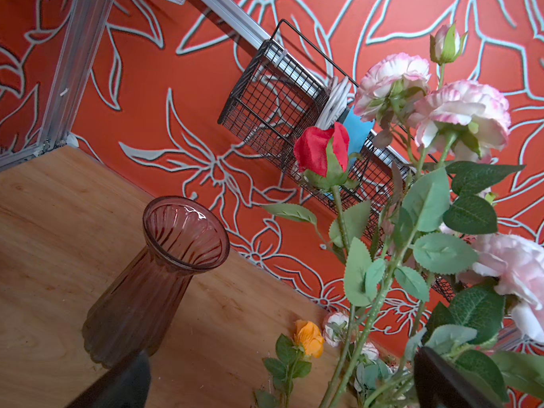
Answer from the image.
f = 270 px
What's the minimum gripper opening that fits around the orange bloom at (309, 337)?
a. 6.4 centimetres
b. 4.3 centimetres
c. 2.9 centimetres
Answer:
a.
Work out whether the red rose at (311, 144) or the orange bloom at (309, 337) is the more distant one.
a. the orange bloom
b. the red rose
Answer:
a.
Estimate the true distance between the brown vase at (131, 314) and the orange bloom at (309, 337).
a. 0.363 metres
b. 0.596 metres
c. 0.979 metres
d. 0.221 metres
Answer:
a.
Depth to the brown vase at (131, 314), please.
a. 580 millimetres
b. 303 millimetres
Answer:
b.
